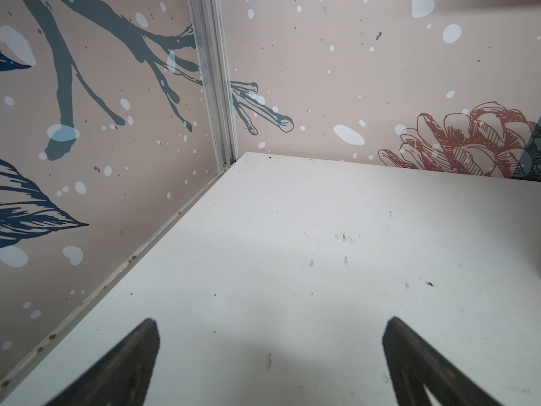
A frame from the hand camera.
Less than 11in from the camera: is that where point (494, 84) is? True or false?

false

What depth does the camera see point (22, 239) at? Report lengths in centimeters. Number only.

23.1

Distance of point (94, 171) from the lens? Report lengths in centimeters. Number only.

28.7

